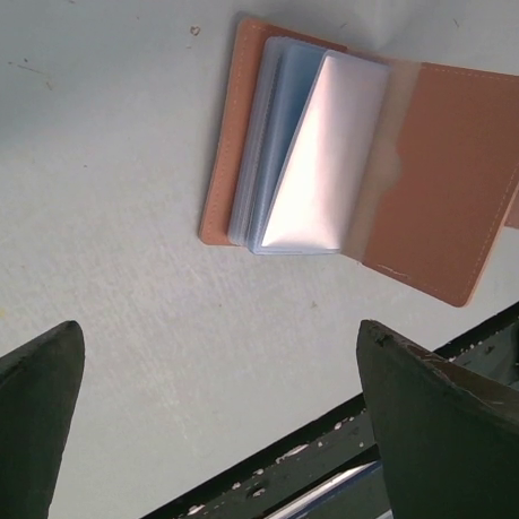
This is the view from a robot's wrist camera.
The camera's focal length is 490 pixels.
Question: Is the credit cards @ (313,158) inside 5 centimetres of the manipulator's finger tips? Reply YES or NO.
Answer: NO

